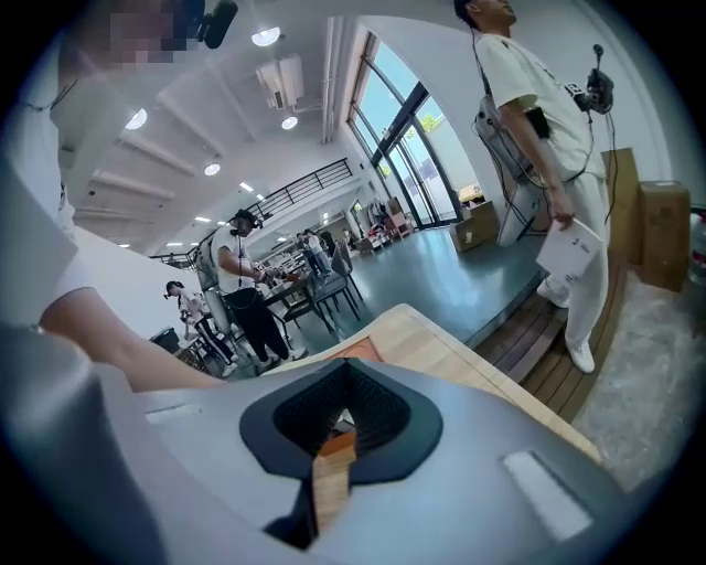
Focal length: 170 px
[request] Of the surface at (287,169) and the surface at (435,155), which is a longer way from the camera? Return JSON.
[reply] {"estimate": "surface at (287,169)"}
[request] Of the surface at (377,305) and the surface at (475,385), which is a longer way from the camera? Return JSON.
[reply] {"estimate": "surface at (377,305)"}
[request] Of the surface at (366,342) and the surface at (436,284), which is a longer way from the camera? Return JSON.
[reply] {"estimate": "surface at (436,284)"}
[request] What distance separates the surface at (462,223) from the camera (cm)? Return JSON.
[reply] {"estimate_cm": 183}
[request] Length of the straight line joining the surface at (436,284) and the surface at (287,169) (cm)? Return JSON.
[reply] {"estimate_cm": 661}
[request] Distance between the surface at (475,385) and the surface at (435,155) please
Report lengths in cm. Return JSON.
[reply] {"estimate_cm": 374}
